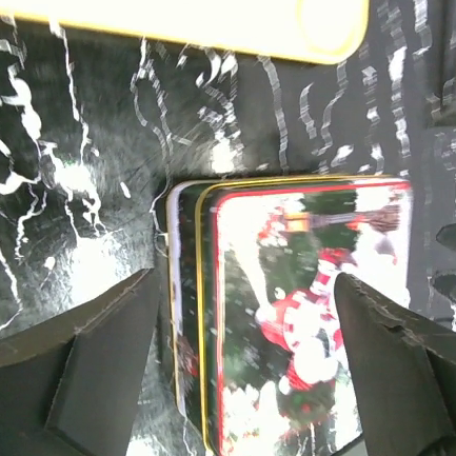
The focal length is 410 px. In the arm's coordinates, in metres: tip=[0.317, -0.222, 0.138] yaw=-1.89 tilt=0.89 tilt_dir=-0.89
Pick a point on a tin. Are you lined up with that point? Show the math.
Tin: pixel (261, 249)
Going straight down, the gripper lands at: (132, 230)
Offset right in the picture ≈ 0.053 m
Offset up in the picture ≈ -0.006 m
Picture right, in the arm's axes = (cos(yaw), sin(yaw)) = (cos(-1.89), sin(-1.89)) = (-0.314, -0.949)
Picture up, in the arm's axes = (-sin(yaw), cos(yaw)) = (0.949, -0.314)
Move = offset right · picture right + offset up · picture up = 0.053 · (-0.314, -0.949) + (-0.006) · (0.949, -0.314) = (-0.022, -0.048) m
Target = tip + move = (0.317, -0.222) + (-0.022, -0.048) = (0.295, -0.270) m
Length of the move = √((-0.022)² + (-0.048)²) = 0.053 m
Lined up (within 0.02 m)? 0.053 ≥ 0.02, so no
